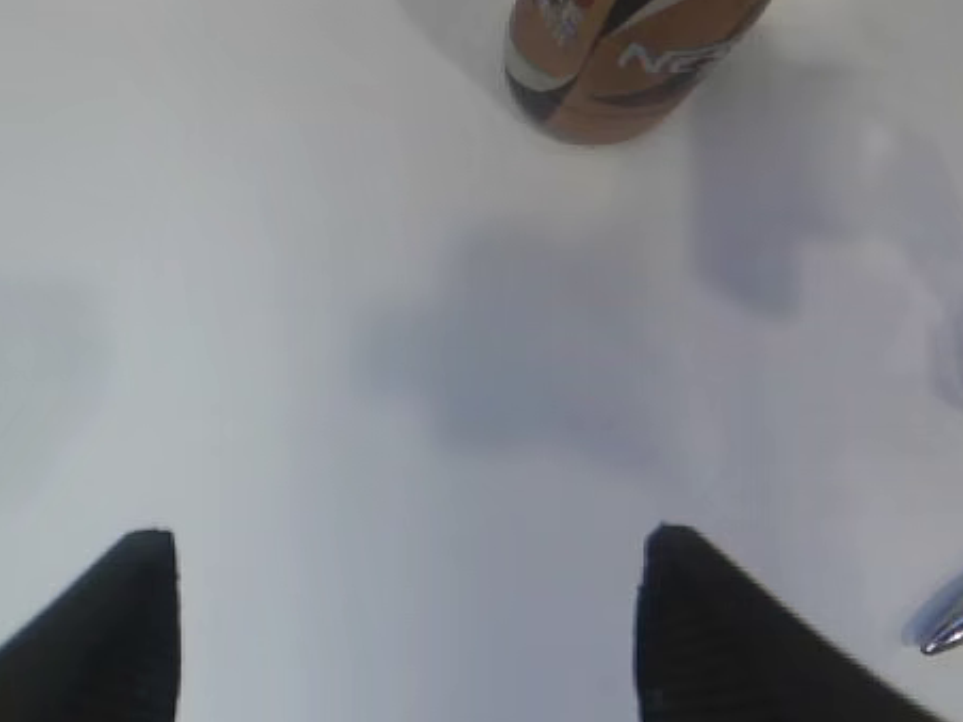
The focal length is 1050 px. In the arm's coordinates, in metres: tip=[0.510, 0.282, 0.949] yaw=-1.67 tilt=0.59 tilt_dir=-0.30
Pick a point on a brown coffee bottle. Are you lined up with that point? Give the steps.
Brown coffee bottle: at (648, 1)
Where the gripper would land: (314, 574)
Gap right in the image ≈ 0.069 m
Gap up in the image ≈ 0.133 m
Image right, in the arm's axes = (cos(yaw), sin(yaw)) = (cos(-1.67), sin(-1.67)) = (-0.099, -0.995)
Image up, in the arm's axes = (-sin(yaw), cos(yaw)) = (0.995, -0.099)
Move = gap right × image right + gap up × image up = 0.069 × (-0.099, -0.995) + 0.133 × (0.995, -0.099) = (0.126, -0.082) m
New position = tip + move = (0.510, 0.282) + (0.126, -0.082) = (0.636, 0.200) m
Distance to move = √(0.126² + (-0.082)²) = 0.150 m
Lined up (within 0.02 m)? 0.150 ≥ 0.02, so no
